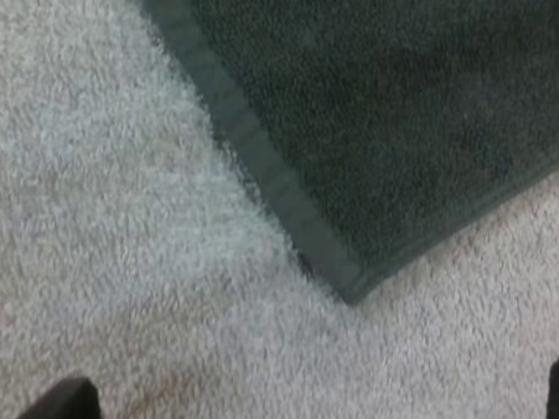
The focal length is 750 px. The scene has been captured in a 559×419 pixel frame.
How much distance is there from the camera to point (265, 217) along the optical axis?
23.2 cm

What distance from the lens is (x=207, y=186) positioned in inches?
8.93

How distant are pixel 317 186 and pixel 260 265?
31mm

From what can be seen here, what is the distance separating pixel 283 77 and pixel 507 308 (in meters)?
0.11

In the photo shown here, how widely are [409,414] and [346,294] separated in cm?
4.4

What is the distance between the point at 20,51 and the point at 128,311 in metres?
0.08

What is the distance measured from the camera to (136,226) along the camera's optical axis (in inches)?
8.58

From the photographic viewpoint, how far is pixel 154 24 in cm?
22.7

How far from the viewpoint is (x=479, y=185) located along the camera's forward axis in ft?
0.85

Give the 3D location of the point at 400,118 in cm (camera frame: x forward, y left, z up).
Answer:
(25.0, -4.0, 3.0)

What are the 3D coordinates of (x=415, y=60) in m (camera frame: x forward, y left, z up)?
(0.254, -0.046, 0.051)

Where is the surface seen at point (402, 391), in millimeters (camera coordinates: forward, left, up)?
(242, -39, -58)

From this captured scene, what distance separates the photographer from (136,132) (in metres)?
0.22

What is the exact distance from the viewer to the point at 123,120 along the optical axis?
0.22 meters

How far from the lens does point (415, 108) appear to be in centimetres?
25.3

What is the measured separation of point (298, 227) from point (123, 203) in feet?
0.18

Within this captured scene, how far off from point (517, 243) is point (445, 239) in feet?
0.10

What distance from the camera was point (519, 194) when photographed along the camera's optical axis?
0.867ft
